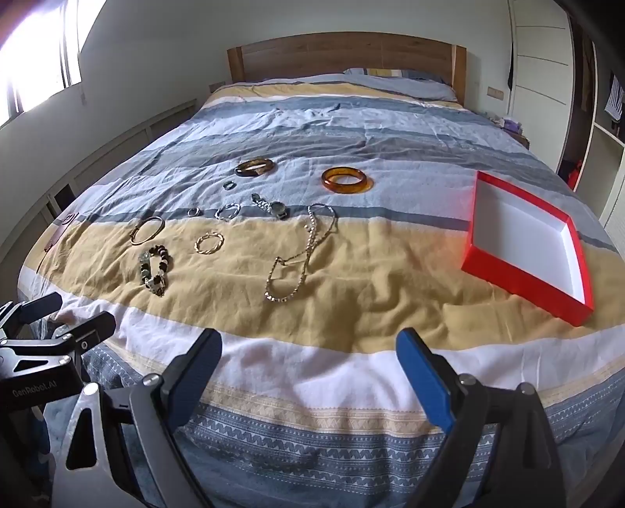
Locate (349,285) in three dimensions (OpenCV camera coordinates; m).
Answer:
(0.038, 0.020, 0.222)

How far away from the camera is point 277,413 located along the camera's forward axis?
0.480 feet

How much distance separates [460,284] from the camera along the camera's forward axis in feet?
0.701

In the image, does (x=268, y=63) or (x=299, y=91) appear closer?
(x=299, y=91)

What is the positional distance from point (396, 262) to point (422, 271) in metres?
0.030

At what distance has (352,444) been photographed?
130mm

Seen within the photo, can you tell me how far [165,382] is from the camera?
65mm

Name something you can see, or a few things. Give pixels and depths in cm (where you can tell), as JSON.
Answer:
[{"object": "chain necklace", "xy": [300, 254]}, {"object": "red box", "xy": [524, 273]}, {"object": "amber bangle", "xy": [347, 180]}, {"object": "watch", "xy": [271, 206], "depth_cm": 32.0}]

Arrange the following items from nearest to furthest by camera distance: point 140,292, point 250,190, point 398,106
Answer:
point 140,292
point 250,190
point 398,106

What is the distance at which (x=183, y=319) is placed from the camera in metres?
0.206

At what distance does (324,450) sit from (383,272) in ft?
0.548

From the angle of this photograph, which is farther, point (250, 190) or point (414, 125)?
point (414, 125)

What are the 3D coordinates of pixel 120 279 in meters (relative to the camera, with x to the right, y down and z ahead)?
(-0.266, 0.023, 0.263)

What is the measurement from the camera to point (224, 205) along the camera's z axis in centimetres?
34.9

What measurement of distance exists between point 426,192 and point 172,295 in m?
0.372

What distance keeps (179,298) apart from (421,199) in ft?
1.115

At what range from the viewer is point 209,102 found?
119.9 centimetres

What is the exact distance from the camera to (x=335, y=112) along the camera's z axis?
2.478ft
